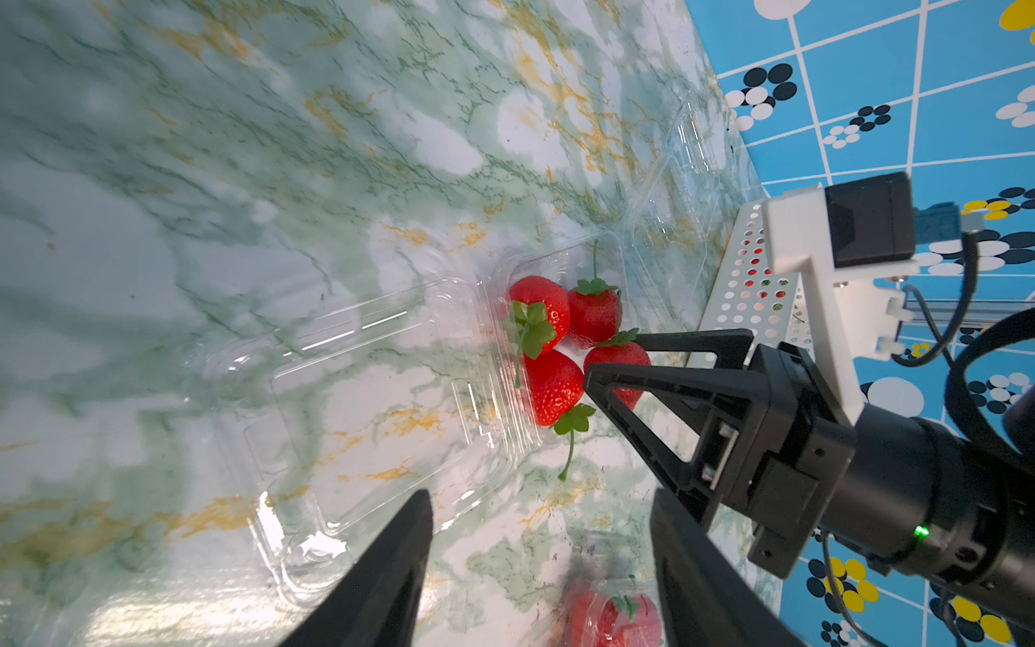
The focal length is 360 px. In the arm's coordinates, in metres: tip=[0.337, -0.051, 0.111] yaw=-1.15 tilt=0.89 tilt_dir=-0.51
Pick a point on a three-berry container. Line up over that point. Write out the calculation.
Three-berry container: pixel (364, 405)
Going straight down, the gripper lands at: (383, 426)
Error right in the image: about -0.008 m
Error up in the image: about 0.011 m
Image right, in the arm's axes = (cos(yaw), sin(yaw)) = (cos(-1.15), sin(-1.15)) = (0.408, -0.913)
Image up, in the arm's axes = (-sin(yaw), cos(yaw)) = (0.913, 0.408)
Move = error right * image right + error up * image up = -0.008 * (0.408, -0.913) + 0.011 * (0.913, 0.408) = (0.007, 0.012) m
Target = tip + move = (0.337, -0.051) + (0.007, 0.012) = (0.344, -0.039) m
Length of the move = sqrt(0.007^2 + 0.012^2) = 0.014 m
Lined up to begin with (within 0.02 m)? 0.014 < 0.02, so yes
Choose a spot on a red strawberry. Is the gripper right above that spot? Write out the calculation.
Red strawberry: pixel (551, 290)
Going straight down, the gripper lands at: (383, 426)
Error right in the image: about 0.076 m
Error up in the image: about 0.059 m
Image right, in the arm's axes = (cos(yaw), sin(yaw)) = (cos(-1.15), sin(-1.15)) = (0.408, -0.913)
Image up, in the arm's axes = (-sin(yaw), cos(yaw)) = (0.913, 0.408)
Move = error right * image right + error up * image up = 0.076 * (0.408, -0.913) + 0.059 * (0.913, 0.408) = (0.085, -0.045) m
Target = tip + move = (0.337, -0.051) + (0.085, -0.045) = (0.422, -0.096) m
Length of the move = sqrt(0.085^2 + (-0.045)^2) = 0.096 m
Lined up (within 0.02 m)? 0.096 >= 0.02, so no
